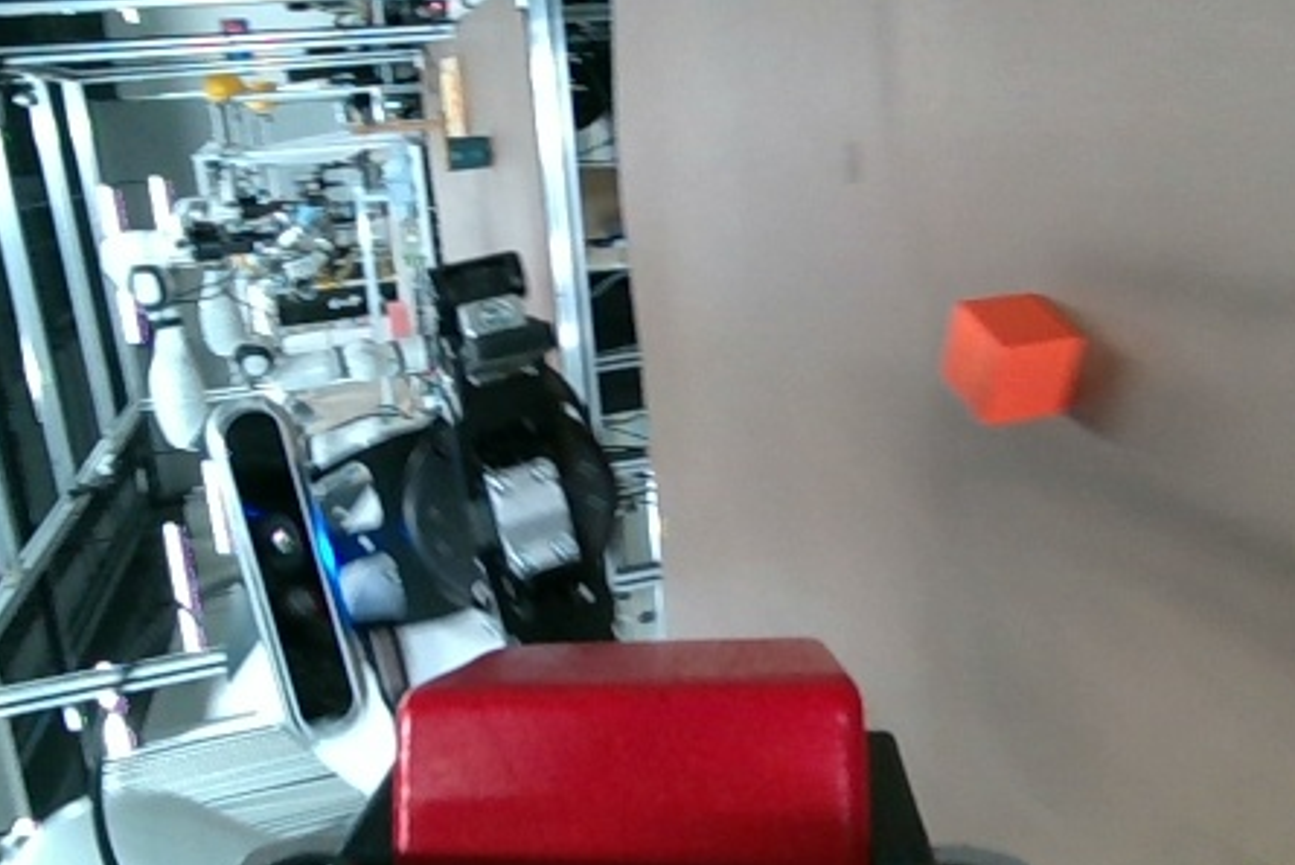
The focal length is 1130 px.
Q: If the orange cube @ column 1014, row 359 and the red block @ column 632, row 837 traded places, would the red block @ column 632, row 837 then be on the right or left of the orange cube @ column 1014, row 359 in the photo?
A: right
Q: Would pulling the orange cube @ column 1014, row 359 to the right bring it closer to the centre of the photo?
A: no
Q: Suppose the picture is drawn on a screen starting at its bottom row. Which shows up first, the orange cube @ column 1014, row 359 or the red block @ column 632, row 837?
A: the red block
Q: Were both items moved onto the same ray from the camera without changing their distances, which would be the occluded one, the red block @ column 632, row 837 or the orange cube @ column 1014, row 359?
A: the orange cube
